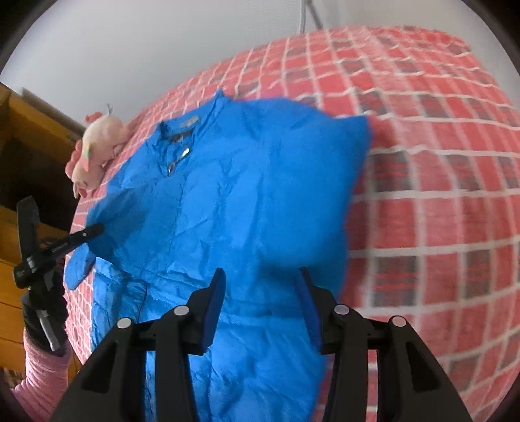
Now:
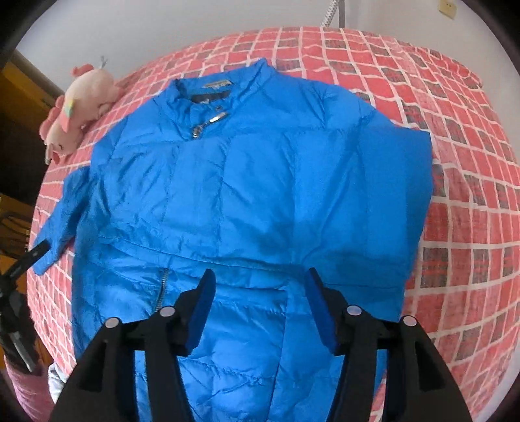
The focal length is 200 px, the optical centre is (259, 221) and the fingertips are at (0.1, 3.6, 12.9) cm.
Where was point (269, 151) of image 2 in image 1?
[209, 180]
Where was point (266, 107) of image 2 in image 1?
[216, 137]
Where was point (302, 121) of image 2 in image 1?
[240, 144]
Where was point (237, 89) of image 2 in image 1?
[198, 126]
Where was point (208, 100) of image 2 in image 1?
[182, 138]
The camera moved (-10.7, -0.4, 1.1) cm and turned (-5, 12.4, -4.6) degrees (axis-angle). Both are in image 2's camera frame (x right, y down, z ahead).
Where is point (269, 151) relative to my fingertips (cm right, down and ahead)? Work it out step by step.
Match in image 1: (209, 180)
Lens distortion: small
Without the rotation = (209, 180) rotated by (5, -12.4, 4.6) degrees = (162, 151)
Shift in x = 162 - 269 = -107 px
Pixels from centre = 162 - 259 = -97 px
Depth = (focal length × move right - pixels from centre × move ahead) / shift = (200 × (-10.7) - (-97) × 1.1) / (-107) = (-2140 - (-106.7)) / (-107) = -2033.3 / (-107) = 19.0 cm
Right of the camera ≈ 1.1 cm
Down from the camera ≈ -7.0 cm
Offset = (right, down, depth) - fingertips = (1.1, -7.0, 19.0) - (0.1, 3.6, 12.9) = (1.0, -10.6, 6.1) cm
If I closed now, would that point be between the fingertips? no
